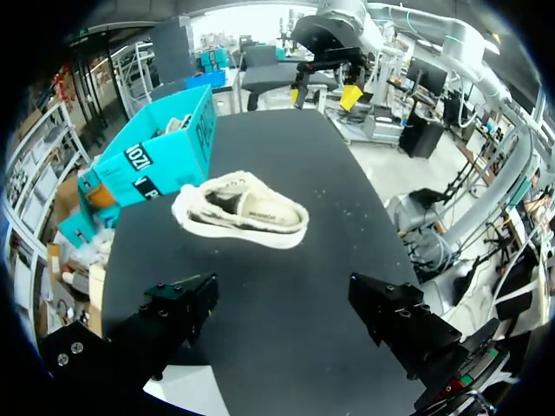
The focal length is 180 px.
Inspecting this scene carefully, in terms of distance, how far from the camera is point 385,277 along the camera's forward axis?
0.926 ft

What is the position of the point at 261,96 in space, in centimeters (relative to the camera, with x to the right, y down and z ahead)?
(-15.1, -84.0, 113.3)

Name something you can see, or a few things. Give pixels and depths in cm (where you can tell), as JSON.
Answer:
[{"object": "teal shoebox", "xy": [161, 147], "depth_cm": 29.7}, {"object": "cream sneaker", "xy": [241, 211]}]

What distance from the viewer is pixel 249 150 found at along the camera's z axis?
49.3cm

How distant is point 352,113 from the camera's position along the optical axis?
1982 mm

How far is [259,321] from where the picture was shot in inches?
9.76

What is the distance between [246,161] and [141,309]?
1.465 ft

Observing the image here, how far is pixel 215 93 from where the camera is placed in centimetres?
108.4

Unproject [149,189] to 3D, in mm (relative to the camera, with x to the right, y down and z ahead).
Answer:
(-328, -58, 365)

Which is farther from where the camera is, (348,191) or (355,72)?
(348,191)

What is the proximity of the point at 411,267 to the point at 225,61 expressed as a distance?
2.097m

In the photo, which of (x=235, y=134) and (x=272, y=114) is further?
(x=272, y=114)

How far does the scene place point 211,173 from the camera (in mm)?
439

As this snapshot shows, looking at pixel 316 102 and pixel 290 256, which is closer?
pixel 290 256

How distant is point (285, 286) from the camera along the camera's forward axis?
0.926ft

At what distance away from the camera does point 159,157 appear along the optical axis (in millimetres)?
313

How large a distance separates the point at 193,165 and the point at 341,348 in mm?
449

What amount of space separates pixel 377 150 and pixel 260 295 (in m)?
2.048
